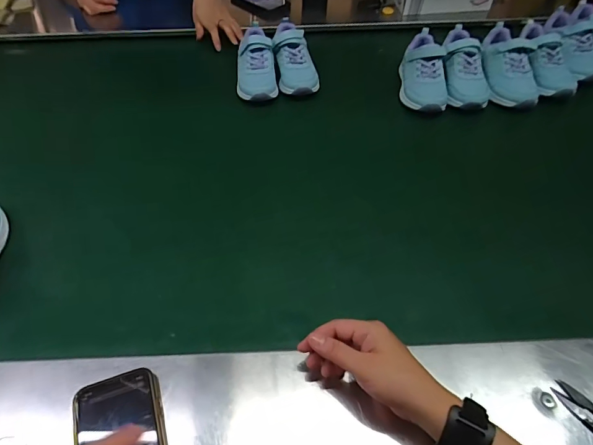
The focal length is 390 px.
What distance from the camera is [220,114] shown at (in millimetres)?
747

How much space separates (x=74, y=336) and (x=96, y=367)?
88mm

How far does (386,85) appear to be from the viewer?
82.7cm

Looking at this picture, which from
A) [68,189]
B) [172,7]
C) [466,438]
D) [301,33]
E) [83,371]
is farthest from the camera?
[172,7]

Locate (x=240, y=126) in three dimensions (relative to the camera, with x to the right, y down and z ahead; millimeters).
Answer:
(-105, -178, 718)

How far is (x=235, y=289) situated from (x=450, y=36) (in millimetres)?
654

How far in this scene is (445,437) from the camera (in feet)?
1.094

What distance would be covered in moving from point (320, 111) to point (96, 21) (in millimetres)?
686

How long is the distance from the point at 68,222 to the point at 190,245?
18.0 centimetres

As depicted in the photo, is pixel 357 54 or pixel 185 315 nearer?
pixel 185 315

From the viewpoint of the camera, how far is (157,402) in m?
0.391

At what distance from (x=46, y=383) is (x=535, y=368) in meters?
0.523

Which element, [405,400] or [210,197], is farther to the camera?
[210,197]

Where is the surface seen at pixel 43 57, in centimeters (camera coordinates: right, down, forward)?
(-51.2, -33.3, 77.5)

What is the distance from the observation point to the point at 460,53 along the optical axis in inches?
29.16

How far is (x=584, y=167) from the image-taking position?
1.059m

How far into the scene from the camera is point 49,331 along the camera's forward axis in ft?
1.578

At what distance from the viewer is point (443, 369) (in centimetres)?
41.6

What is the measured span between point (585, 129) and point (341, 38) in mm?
661

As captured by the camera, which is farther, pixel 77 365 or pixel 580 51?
pixel 580 51

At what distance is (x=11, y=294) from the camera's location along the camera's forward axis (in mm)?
500

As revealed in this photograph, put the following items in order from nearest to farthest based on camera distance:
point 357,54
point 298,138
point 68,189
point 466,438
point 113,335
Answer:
point 466,438, point 113,335, point 68,189, point 298,138, point 357,54

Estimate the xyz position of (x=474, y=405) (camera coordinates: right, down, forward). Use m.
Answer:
(0.161, 0.165, 0.357)
